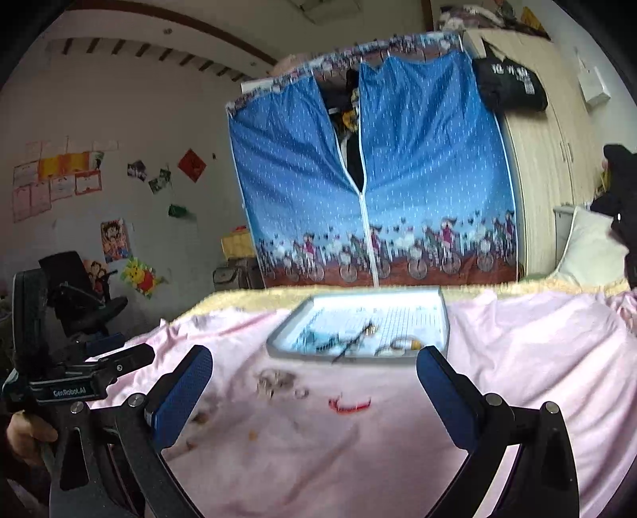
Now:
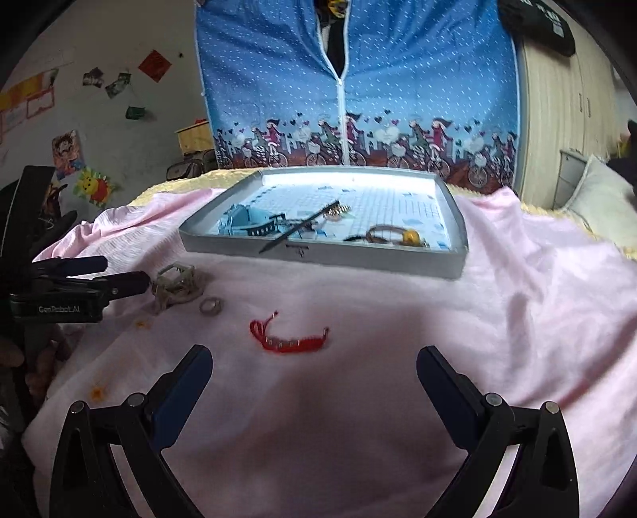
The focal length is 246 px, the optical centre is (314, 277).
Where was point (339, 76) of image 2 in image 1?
[360, 191]
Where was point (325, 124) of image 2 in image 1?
[353, 237]
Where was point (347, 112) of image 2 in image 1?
[370, 226]
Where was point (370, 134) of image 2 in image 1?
[392, 243]
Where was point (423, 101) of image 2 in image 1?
[431, 205]
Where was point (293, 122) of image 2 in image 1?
[326, 236]
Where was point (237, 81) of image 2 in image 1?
[274, 196]
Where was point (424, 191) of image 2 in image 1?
[431, 304]
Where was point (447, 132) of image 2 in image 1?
[454, 229]
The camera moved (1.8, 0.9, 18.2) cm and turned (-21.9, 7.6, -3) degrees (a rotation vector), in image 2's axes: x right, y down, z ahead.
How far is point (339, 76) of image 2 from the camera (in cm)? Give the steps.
Same point in image 1: (360, 191)
Lens distortion: too large to triangulate
Estimated depth ≈ 74.4 cm
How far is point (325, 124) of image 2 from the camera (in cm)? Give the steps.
Same point in image 1: (353, 237)
Lens distortion: too large to triangulate
Estimated depth ≈ 89.2 cm
